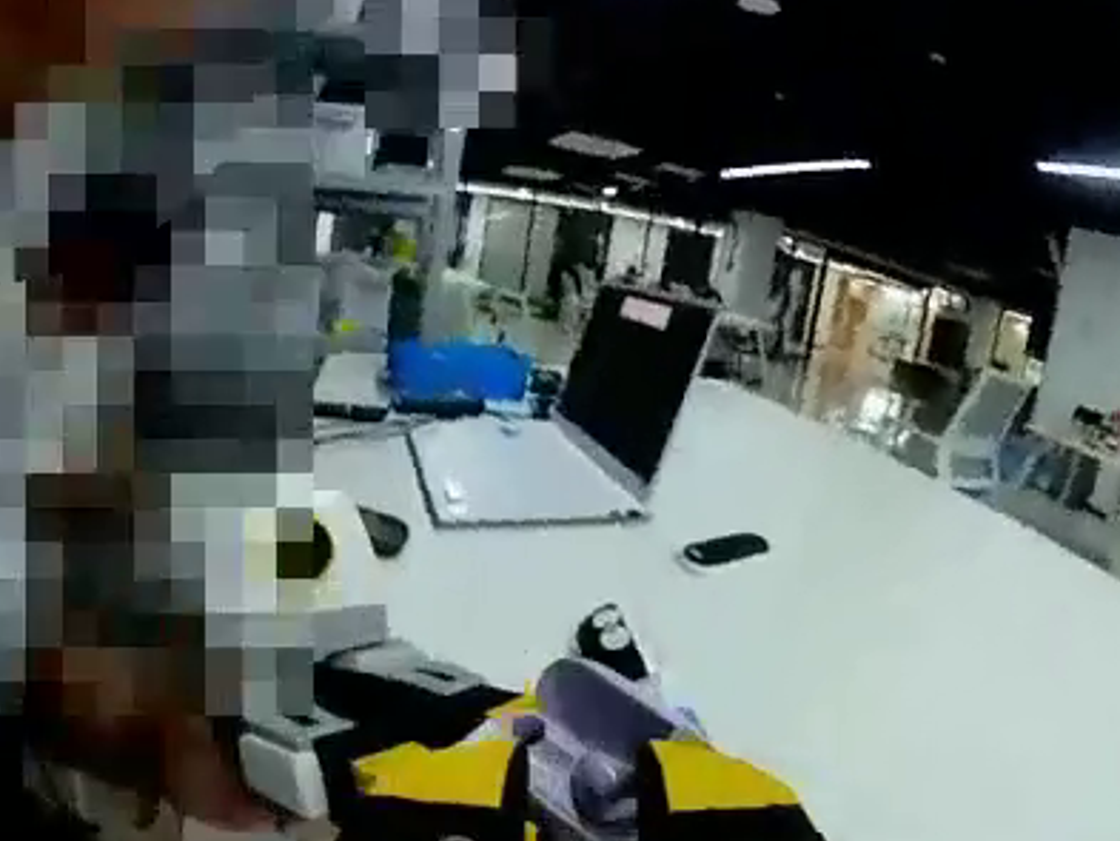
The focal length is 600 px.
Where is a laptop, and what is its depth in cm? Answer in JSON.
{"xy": [588, 463], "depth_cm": 84.1}
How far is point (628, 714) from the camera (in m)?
0.14
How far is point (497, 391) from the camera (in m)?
1.16
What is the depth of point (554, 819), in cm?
11.3
